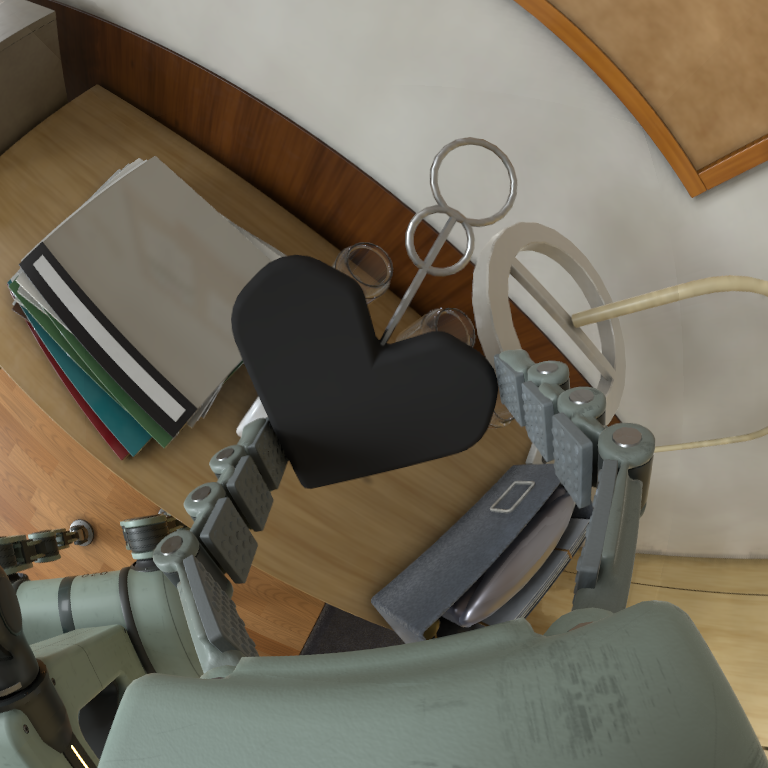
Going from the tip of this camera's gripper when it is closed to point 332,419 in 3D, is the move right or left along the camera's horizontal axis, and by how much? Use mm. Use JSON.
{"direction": "left", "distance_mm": 22}

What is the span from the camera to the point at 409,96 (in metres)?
0.33

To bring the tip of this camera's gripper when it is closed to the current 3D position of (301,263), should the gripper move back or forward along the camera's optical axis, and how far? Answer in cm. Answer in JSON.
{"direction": "back", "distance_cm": 2.2}

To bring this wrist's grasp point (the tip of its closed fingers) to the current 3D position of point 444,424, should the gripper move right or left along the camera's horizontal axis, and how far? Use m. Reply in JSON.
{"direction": "right", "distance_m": 0.023}

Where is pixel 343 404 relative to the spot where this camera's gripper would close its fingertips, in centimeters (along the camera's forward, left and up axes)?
(-0.2, 1.7, 0.6)

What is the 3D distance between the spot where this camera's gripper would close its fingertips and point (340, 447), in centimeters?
2.3

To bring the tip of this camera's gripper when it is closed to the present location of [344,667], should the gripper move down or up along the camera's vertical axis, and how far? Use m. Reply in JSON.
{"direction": "down", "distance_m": 0.024}

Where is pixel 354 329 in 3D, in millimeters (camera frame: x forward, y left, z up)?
(136, 11, 20)

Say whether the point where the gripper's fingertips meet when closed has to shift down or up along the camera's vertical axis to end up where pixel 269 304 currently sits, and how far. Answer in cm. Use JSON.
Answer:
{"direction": "up", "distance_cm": 4.3}

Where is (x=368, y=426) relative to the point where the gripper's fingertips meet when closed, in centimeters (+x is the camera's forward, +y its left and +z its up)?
(0.2, 0.7, -0.3)

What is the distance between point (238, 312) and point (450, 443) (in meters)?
0.10

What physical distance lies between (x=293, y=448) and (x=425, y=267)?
0.09 meters

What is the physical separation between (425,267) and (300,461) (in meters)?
0.09

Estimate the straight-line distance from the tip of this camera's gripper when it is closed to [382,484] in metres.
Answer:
0.43

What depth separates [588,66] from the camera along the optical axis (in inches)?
8.65

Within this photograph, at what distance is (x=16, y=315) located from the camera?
355mm

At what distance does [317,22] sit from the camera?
0.928ft

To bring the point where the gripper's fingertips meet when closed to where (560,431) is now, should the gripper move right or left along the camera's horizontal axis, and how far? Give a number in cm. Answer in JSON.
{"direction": "right", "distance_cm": 4.6}

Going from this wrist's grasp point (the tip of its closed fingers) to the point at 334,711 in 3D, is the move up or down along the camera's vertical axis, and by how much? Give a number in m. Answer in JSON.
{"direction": "down", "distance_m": 0.023}

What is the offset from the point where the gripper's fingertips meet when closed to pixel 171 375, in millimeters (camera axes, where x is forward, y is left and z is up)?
(244, 246, 24)
